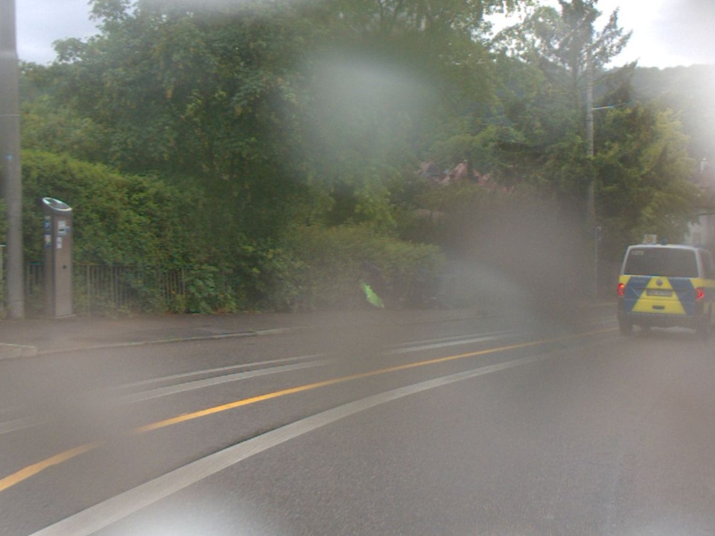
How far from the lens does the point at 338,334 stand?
18.9 metres

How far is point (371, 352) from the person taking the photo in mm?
15423

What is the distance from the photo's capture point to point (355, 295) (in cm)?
2685

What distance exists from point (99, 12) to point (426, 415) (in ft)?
56.8

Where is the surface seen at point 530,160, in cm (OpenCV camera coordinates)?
(827, -492, 5292)

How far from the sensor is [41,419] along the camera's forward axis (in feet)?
27.7

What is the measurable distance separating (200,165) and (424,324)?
5.74m

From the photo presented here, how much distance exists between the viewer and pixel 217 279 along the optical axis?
2172 cm

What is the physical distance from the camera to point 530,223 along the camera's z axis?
40.6 metres

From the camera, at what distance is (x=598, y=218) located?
50.5m

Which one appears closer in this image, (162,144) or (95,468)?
(95,468)

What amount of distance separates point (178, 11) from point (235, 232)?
175 inches

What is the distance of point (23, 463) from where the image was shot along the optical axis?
6982mm

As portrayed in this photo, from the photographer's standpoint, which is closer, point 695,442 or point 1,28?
point 695,442

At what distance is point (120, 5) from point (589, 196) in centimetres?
3171

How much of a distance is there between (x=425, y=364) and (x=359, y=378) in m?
2.13

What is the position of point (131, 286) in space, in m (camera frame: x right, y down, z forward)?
(-3.97, 0.32, 19.05)

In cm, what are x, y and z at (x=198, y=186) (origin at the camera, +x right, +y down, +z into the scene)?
(-308, -150, 2105)

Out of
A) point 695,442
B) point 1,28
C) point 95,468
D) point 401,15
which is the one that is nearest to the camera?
point 95,468

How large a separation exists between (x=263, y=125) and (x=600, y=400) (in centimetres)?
1233

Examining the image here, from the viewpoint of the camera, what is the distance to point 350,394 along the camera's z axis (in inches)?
435

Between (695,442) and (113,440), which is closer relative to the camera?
(113,440)

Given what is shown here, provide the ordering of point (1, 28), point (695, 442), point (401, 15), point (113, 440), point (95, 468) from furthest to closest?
1. point (401, 15)
2. point (1, 28)
3. point (695, 442)
4. point (113, 440)
5. point (95, 468)
